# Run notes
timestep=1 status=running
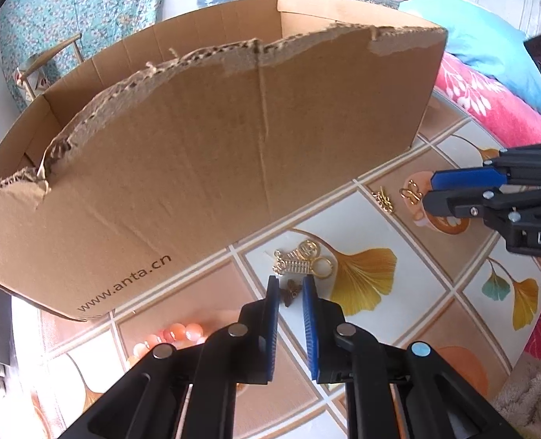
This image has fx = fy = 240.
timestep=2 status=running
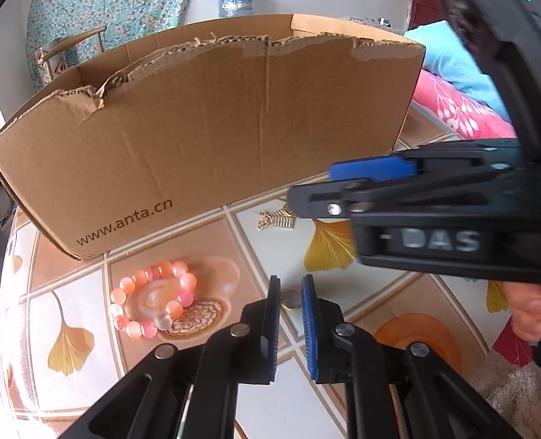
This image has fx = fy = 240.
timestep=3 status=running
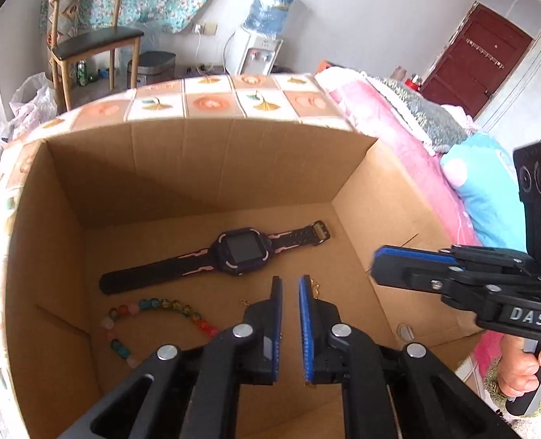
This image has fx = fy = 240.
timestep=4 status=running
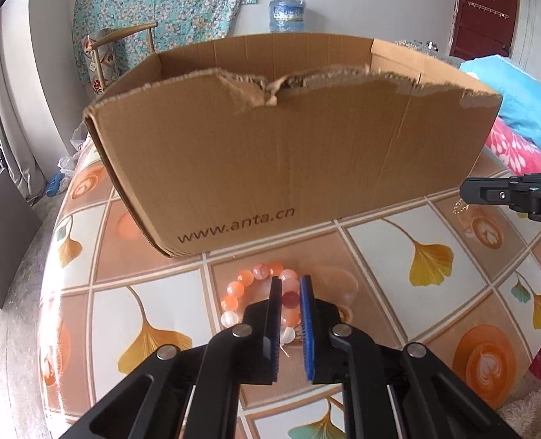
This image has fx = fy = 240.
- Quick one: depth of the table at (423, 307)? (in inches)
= 4.8
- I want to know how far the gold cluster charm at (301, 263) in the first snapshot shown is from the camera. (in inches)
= 5.6
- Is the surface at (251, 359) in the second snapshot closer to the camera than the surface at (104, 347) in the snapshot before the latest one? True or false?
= true
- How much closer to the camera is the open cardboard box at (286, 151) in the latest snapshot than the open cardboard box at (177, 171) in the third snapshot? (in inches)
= 2.6
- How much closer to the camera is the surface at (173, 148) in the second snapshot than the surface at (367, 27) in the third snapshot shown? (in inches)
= 52.0
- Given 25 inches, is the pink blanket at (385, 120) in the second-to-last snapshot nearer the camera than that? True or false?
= true
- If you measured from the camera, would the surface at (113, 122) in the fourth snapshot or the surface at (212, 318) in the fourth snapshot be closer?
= surface at (113, 122) in the fourth snapshot
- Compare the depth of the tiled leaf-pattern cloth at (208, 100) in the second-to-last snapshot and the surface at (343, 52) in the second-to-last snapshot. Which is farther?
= surface at (343, 52) in the second-to-last snapshot
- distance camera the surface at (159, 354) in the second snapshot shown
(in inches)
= 2.4
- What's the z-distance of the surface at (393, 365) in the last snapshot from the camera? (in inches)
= 2.5
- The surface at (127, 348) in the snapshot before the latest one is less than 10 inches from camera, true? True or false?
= true
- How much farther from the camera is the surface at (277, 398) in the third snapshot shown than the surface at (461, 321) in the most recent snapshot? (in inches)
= 2.0
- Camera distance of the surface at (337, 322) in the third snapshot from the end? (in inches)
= 3.2
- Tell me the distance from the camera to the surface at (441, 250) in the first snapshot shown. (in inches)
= 5.3
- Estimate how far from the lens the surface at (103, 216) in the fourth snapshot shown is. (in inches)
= 7.4
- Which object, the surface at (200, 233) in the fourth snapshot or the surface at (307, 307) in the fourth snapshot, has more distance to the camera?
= surface at (200, 233) in the fourth snapshot
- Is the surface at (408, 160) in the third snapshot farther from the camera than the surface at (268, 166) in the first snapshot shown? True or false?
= true
